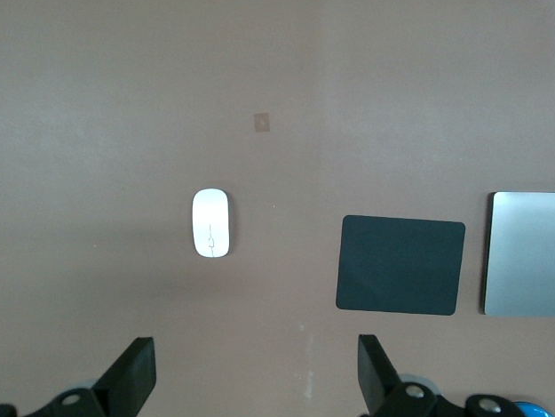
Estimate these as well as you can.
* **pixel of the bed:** not in the image
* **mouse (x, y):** [210, 222]
